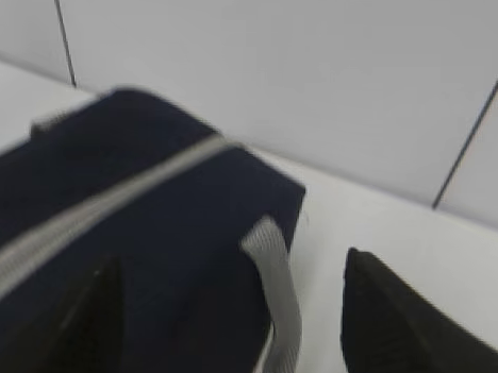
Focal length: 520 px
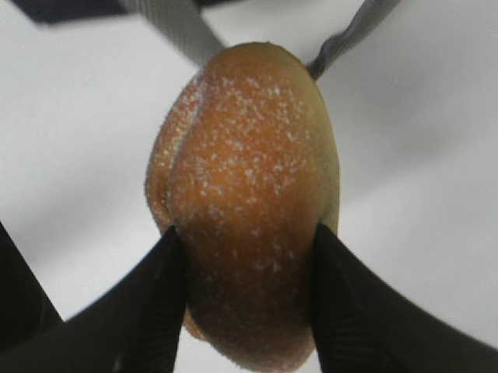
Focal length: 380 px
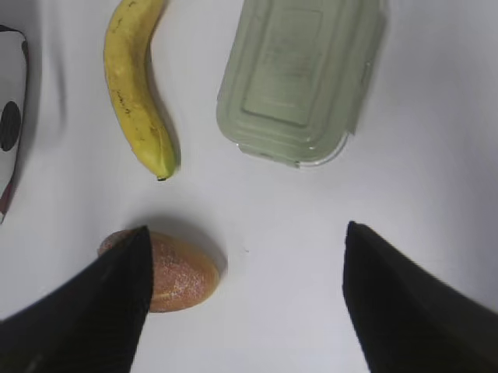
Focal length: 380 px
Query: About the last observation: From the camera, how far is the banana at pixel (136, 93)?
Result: I'd estimate 35.6 centimetres.
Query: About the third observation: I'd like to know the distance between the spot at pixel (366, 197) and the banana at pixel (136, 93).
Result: Roughly 22.5 centimetres.
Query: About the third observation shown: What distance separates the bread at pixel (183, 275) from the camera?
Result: 30.4 centimetres or so.
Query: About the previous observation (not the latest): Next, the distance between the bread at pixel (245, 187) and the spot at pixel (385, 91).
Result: Best guess: 21.4 centimetres.
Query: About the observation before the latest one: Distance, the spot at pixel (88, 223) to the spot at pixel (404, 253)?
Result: The distance is about 24.7 centimetres.
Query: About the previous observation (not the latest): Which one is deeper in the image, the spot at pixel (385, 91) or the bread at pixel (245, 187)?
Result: That would be the spot at pixel (385, 91).
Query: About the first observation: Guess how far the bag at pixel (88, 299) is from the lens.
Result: 9.5 centimetres or so.
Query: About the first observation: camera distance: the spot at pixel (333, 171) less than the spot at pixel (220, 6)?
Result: No
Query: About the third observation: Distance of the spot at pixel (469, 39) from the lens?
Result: Estimated at 29.9 centimetres.
